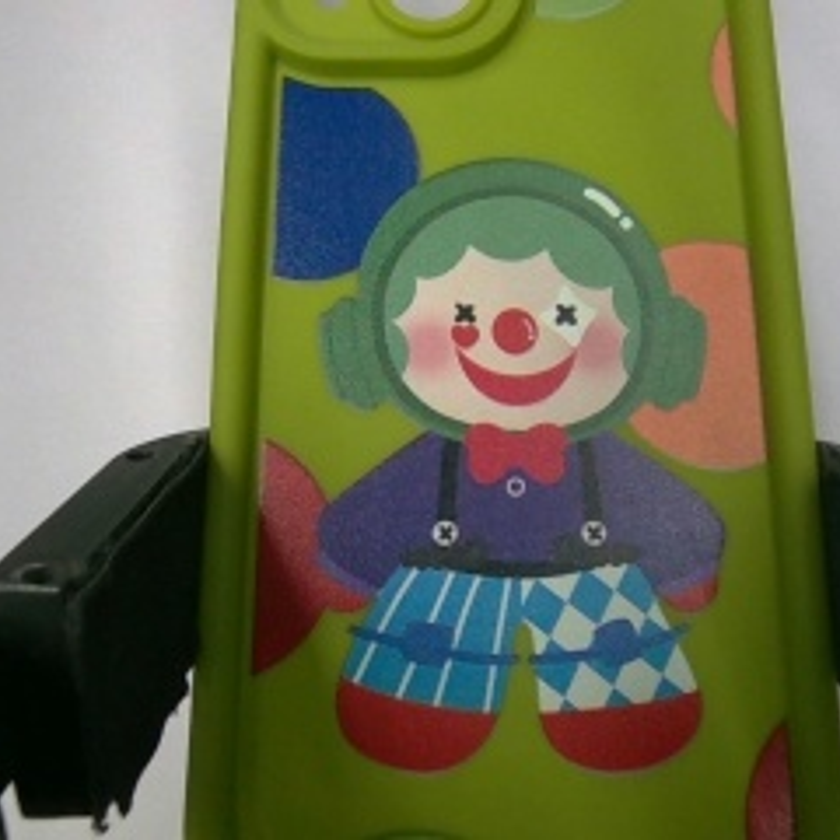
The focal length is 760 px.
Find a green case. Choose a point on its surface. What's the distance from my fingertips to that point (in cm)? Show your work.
Where the fingertips would meet: pixel (490, 464), depth ≈ 11.2 cm
Green case: pixel (516, 659), depth ≈ 7.7 cm
Ahead = object depth − fingertip depth = 7.7 − 11.2 = -3.5 cm
Right of the fingertips ≈ 0.0 cm
Down from the fingertips ≈ 1.8 cm
Distance = √(ahead² + right² + down²) = √((-3.5)² + 0.0² + 1.8²) = 3.9 cm
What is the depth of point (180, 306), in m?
0.17
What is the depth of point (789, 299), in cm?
8.5
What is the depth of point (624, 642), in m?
0.08
